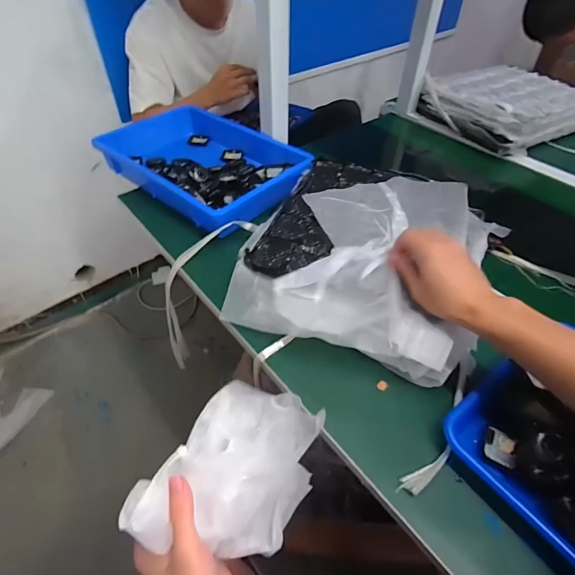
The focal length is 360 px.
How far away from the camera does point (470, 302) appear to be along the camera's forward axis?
0.364m

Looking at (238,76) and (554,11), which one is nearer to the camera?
(238,76)

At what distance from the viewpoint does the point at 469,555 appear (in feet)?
1.071

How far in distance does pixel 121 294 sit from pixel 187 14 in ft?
3.140

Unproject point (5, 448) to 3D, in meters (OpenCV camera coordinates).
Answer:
(-0.810, 0.463, 1.041)

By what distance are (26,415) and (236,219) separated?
98.6cm

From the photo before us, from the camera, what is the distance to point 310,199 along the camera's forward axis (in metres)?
0.560

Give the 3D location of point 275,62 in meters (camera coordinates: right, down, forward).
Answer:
(-0.020, -0.385, 0.627)

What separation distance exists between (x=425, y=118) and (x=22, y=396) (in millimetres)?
1410

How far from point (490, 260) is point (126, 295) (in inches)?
49.71

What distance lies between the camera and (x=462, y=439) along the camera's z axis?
0.378m

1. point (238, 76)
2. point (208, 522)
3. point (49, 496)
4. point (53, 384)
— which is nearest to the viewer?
point (208, 522)

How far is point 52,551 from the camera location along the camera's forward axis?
97.7 centimetres

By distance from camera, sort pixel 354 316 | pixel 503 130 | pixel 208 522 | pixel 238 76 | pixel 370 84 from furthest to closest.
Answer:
pixel 370 84
pixel 238 76
pixel 503 130
pixel 354 316
pixel 208 522

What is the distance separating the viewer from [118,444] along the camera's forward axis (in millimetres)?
1139

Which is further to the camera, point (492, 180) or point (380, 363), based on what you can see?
point (492, 180)

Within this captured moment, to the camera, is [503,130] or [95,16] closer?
[503,130]

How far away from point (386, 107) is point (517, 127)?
1.095ft

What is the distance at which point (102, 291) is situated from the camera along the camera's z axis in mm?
1379

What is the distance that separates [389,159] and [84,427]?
121.6 cm

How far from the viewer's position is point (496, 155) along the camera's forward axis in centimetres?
80.8

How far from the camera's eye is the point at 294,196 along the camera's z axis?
57.1cm

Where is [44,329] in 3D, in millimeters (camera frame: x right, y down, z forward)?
(-877, 153, 1311)
